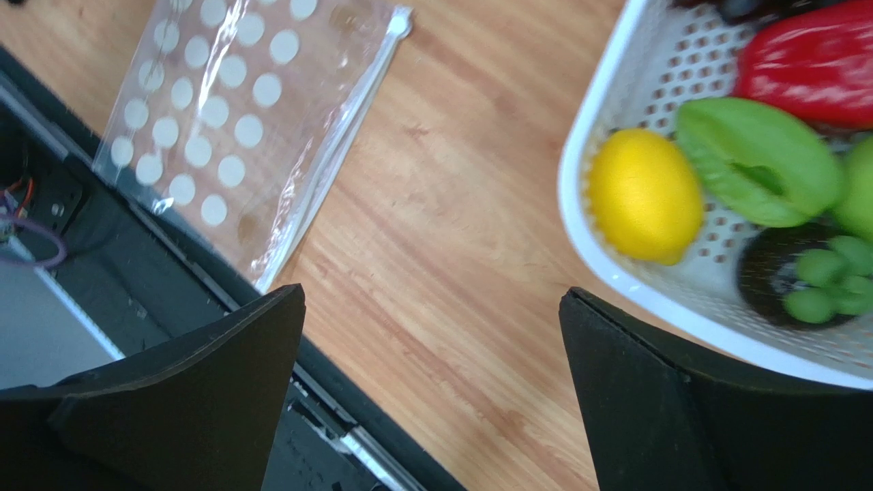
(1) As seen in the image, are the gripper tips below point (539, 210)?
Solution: Yes.
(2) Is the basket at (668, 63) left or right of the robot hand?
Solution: Right.
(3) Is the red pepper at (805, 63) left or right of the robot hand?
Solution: Right.
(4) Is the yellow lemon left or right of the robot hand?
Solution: Right.
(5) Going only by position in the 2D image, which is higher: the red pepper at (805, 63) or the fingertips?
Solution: The red pepper at (805, 63).
